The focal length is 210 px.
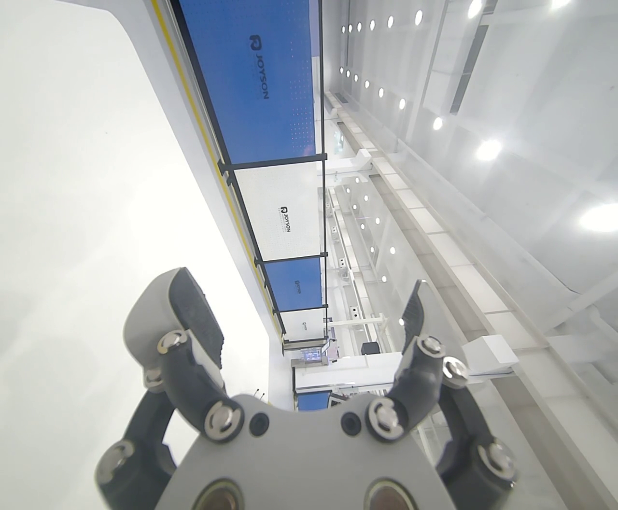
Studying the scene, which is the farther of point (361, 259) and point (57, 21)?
point (361, 259)

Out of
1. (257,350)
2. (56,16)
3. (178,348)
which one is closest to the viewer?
(178,348)

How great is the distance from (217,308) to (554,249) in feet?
12.391

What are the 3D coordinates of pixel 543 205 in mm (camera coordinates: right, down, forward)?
(2902, -623, 2577)

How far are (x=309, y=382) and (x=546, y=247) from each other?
348.2 centimetres

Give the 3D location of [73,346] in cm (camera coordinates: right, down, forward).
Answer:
(-19.0, 7.4, 18.1)

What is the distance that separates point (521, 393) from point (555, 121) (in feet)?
10.318

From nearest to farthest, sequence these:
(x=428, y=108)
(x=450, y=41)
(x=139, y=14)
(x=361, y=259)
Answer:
(x=139, y=14), (x=450, y=41), (x=428, y=108), (x=361, y=259)

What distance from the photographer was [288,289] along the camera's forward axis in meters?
2.206

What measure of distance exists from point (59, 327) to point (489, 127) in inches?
176.09

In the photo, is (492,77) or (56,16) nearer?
(56,16)

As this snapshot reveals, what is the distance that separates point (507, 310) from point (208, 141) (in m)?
4.091

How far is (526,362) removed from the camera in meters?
2.549

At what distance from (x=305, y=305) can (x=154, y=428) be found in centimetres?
239.1

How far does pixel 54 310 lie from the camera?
167mm

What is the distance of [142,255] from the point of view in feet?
0.857

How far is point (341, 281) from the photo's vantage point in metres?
4.810

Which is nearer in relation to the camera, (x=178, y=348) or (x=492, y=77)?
(x=178, y=348)

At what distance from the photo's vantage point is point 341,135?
6338 millimetres

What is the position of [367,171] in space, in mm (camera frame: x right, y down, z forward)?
(1727, -2207, 5513)

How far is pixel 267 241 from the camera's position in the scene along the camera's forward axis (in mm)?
1816

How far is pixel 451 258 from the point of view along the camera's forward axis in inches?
137.01

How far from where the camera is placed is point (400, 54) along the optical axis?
14.855 feet
